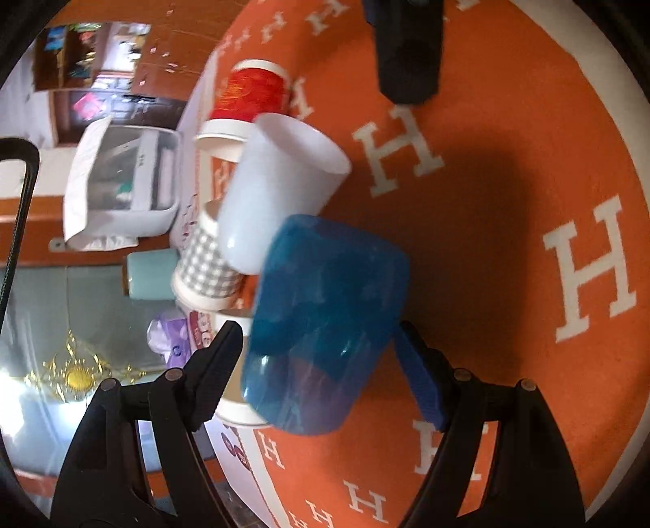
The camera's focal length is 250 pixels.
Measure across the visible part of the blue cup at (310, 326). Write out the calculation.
True span ≈ 5.8 cm
Edges: (255, 308), (383, 350)
Apparent span = √((383 − 255)² + (350 − 308)²) = 135 px
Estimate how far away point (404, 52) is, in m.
0.047
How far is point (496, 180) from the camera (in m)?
0.084
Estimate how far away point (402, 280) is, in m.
0.096
